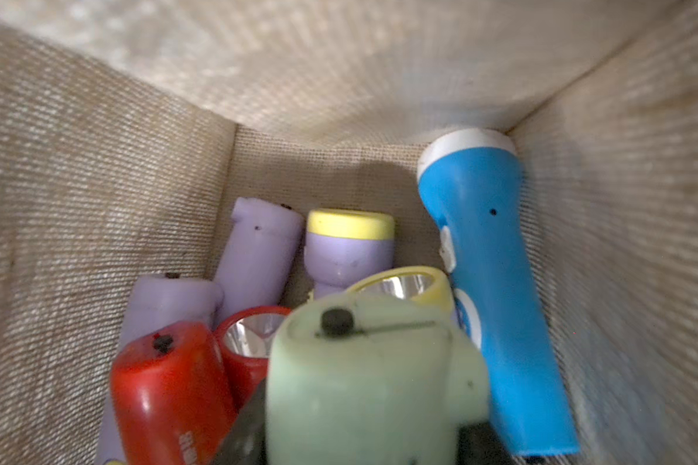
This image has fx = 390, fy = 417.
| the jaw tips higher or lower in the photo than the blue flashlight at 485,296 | lower |
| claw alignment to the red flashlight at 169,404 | left: 6.6 cm / down: 3.4 cm |
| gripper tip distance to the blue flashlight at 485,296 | 5.8 cm |
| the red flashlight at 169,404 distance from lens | 13.1 cm |
